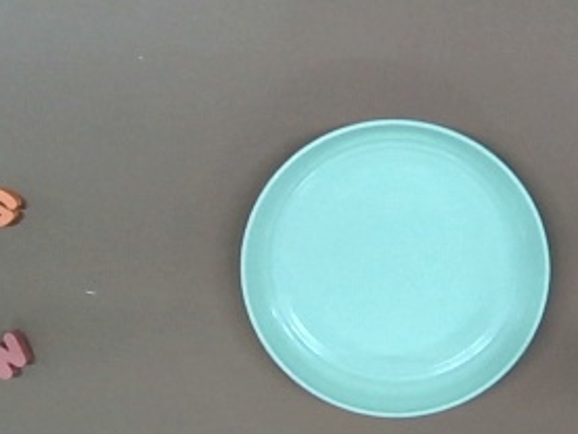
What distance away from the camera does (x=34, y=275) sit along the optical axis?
0.585m

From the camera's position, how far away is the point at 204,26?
529 millimetres

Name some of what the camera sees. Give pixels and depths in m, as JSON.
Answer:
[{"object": "green plate", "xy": [398, 267], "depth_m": 0.536}]

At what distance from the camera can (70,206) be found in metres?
0.570

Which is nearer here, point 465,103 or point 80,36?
point 465,103

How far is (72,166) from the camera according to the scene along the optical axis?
0.564 m

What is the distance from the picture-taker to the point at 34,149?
0.566 m

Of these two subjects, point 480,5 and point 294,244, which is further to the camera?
point 294,244

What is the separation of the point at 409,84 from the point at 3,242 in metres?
0.294

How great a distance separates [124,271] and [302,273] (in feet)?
0.401

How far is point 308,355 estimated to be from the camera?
55.4 cm

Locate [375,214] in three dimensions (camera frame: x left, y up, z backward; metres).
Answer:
(-0.058, 0.001, -0.530)

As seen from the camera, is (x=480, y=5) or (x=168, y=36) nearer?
(x=480, y=5)

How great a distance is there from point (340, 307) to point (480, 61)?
186mm

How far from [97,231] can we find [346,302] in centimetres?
17.4

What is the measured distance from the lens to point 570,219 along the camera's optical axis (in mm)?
514

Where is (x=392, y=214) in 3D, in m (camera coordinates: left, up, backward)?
(-0.069, 0.001, -0.528)

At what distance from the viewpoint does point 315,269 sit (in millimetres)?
544
